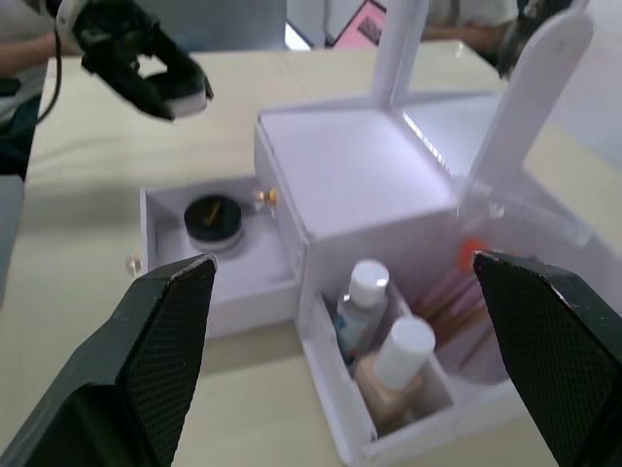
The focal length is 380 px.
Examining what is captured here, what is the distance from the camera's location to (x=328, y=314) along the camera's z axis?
0.944ft

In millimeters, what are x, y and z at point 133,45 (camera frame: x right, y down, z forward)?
(-147, -150, 307)

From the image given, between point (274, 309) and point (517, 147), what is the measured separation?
21.3 centimetres

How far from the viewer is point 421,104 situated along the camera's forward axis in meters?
0.39

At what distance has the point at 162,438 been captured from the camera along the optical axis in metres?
0.07

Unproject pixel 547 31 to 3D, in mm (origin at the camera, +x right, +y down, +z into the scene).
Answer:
(114, -97, 186)

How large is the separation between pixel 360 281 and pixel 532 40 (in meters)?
0.16

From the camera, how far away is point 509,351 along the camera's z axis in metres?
0.09

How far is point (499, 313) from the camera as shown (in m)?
0.09

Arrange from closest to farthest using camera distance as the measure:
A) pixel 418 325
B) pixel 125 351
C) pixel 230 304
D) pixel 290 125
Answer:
pixel 125 351, pixel 418 325, pixel 230 304, pixel 290 125

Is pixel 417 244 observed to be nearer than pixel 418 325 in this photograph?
No

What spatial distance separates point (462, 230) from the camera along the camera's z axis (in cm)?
28.1

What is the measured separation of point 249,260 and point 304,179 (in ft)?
0.38

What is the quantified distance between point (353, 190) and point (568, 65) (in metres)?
0.15

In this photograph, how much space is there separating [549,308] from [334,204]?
0.20 metres

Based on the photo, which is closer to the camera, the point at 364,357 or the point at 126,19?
the point at 364,357

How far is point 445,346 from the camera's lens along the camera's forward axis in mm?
308

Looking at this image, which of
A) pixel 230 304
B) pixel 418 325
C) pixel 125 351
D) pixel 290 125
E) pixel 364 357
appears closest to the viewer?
pixel 125 351

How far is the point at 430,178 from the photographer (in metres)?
0.30

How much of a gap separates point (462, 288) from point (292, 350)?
14.5cm

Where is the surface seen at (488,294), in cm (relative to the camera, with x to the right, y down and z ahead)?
(4.5, 1.7, 9.8)

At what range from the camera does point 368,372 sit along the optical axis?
238mm

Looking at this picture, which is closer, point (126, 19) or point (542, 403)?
point (542, 403)
